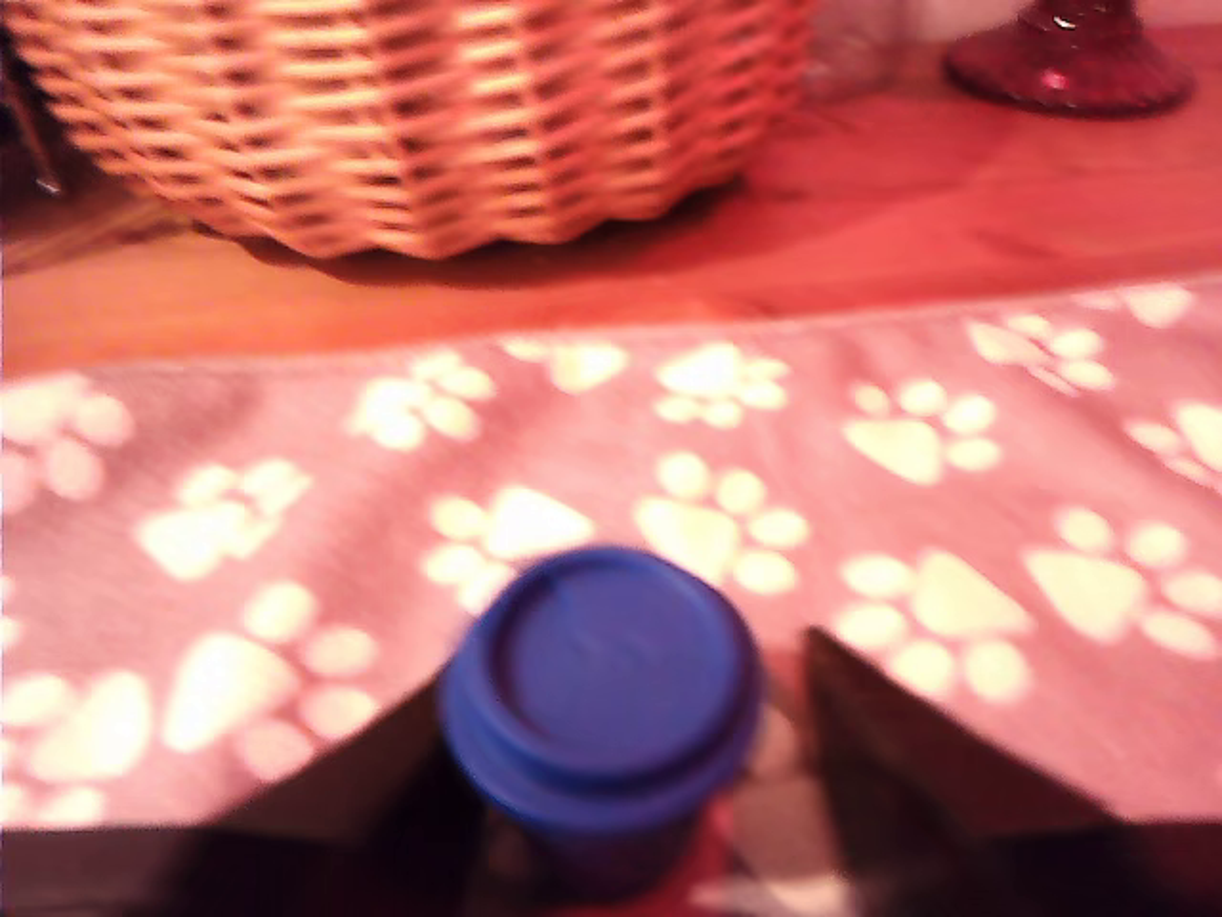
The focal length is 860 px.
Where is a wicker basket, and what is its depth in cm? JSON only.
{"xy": [430, 128], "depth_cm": 19.8}
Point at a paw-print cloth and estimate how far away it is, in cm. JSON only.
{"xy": [252, 549], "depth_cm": 16.1}
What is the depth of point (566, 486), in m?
0.17
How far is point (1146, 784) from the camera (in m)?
0.13
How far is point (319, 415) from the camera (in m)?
0.19
